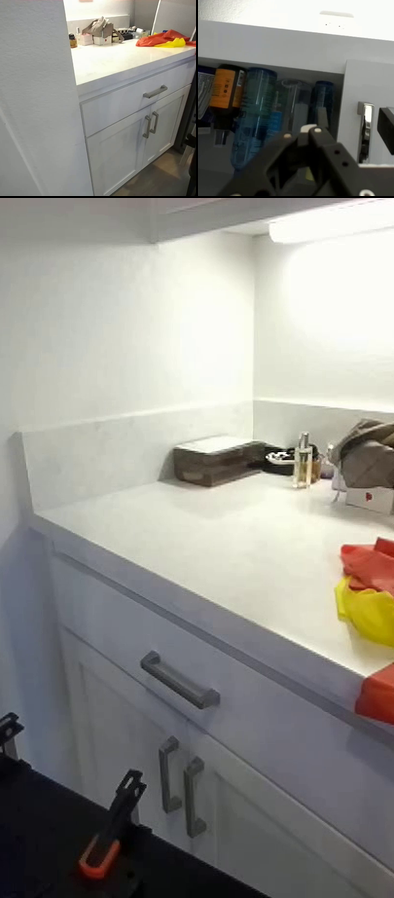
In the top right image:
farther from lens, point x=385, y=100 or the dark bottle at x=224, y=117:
the dark bottle at x=224, y=117
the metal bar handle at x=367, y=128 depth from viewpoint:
21.4 centimetres
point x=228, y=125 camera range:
31.5 centimetres
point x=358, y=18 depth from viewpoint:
61.7 centimetres
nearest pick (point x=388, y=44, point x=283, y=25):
point x=388, y=44
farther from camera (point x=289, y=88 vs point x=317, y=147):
point x=289, y=88
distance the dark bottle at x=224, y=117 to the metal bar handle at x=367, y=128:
20.8 centimetres
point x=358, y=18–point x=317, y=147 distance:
61.3 centimetres
